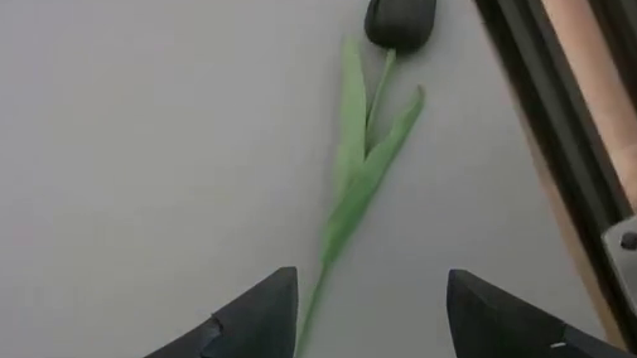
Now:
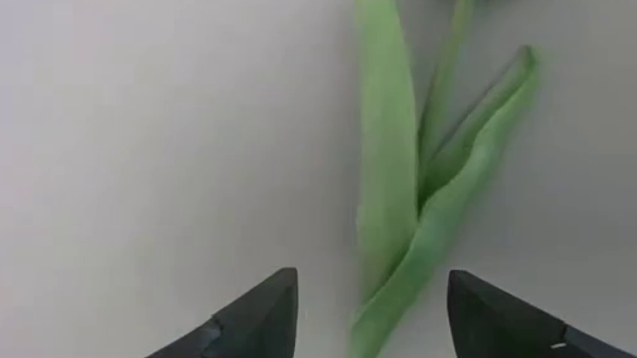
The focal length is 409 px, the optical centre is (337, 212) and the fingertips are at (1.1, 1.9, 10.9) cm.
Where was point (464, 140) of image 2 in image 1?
[388, 123]
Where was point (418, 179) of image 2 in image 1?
[365, 140]
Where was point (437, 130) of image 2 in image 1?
[375, 117]
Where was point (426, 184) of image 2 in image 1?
[369, 143]
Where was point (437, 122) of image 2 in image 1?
[376, 113]
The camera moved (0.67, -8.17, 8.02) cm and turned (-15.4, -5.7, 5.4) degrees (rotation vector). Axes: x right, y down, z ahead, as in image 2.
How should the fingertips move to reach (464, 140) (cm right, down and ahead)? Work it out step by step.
Same point in image 1: (388, 123)
Lens distortion: small
With the camera's turn undone = (388, 123) rotated by (15.4, 5.7, -5.4) degrees = (423, -13)
Parallax in y = -13 - 140 = -153 px
Pixels from centre = -13 - 212 = -225 px
Depth = (focal length * move down - pixels from centre * move ahead) / parallax = (409 * (-8.17) - (-225) * 8.02) / (-153) = (-3341.53 - (-1804.5)) / (-153) = -1537.03 / (-153) = 10.0 cm
Right of the camera = (x - centre x) * depth / focal length = (464 - 337) * 10.0 / 409 = 3.1 cm
Down from the camera = (y - centre y) * depth / focal length = (140 - 212) * 10.0 / 409 = -1.8 cm
Offset = (right, down, depth) - fingertips = (3.1, -1.8, 10.0) - (1.1, 1.9, 10.9) = (2.0, -3.7, -0.9) cm
Would the fingertips close on that exact spot? no
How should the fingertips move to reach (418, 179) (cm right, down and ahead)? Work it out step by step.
Same point in image 1: (365, 140)
Lens distortion: small
With the camera's turn undone = (365, 140) rotated by (15.4, 5.7, -5.4) degrees = (398, 12)
Parallax in y = 12 - 179 = -167 px
Pixels from centre = 12 - 212 = -200 px
Depth = (focal length * move down - pixels from centre * move ahead) / parallax = (409 * (-8.17) - (-200) * 8.02) / (-167) = (-3341.53 - (-1604)) / (-167) = -1737.53 / (-167) = 10.4 cm
Right of the camera = (x - centre x) * depth / focal length = (418 - 337) * 10.4 / 409 = 2.1 cm
Down from the camera = (y - centre y) * depth / focal length = (179 - 212) * 10.4 / 409 = -0.8 cm
Offset = (right, down, depth) - fingertips = (2.1, -0.8, 10.4) - (1.1, 1.9, 10.9) = (1.0, -2.7, -0.5) cm
Would the fingertips close on that exact spot? no
